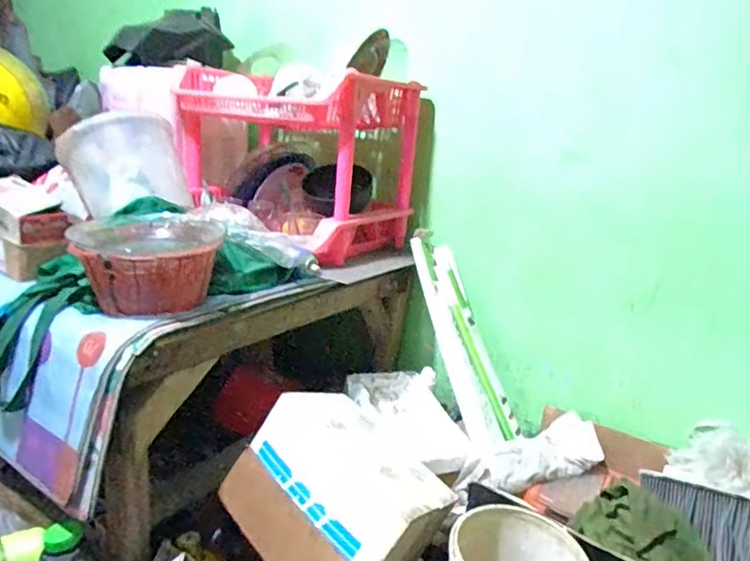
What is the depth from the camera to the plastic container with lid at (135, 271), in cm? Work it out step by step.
Edges: (66, 248), (224, 234)
Actual span across the line of sight ≈ 23.1 cm
Span in pixels = √((224 − 66)² + (248 − 234)²) = 159 px
Focal length ≈ 540 px
Depth = focal length × actual span / span in pixels = 540 × 23.1 / 159 = 78.5 cm
